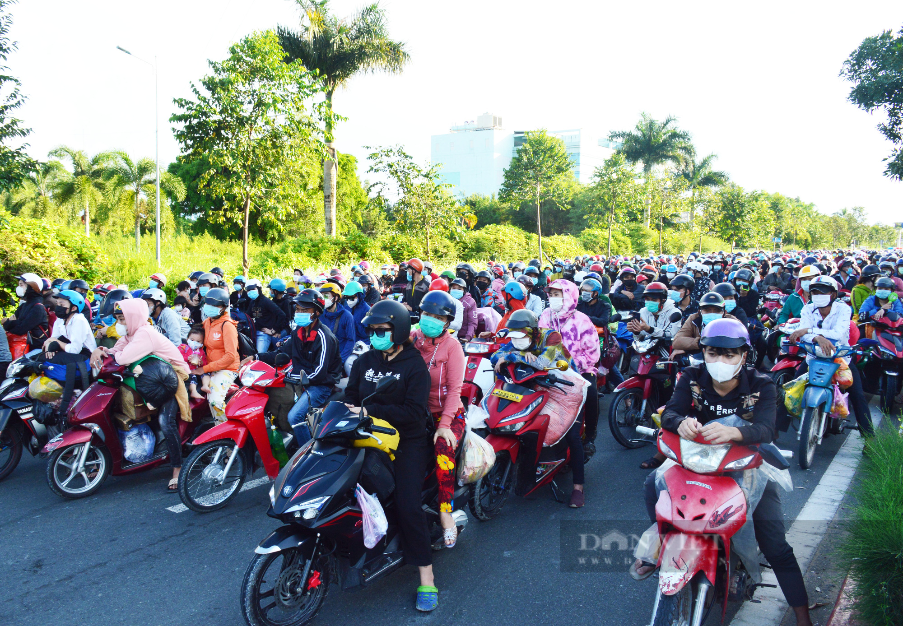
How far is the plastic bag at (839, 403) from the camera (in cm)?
603.1
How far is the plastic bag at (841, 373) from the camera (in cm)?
600.0
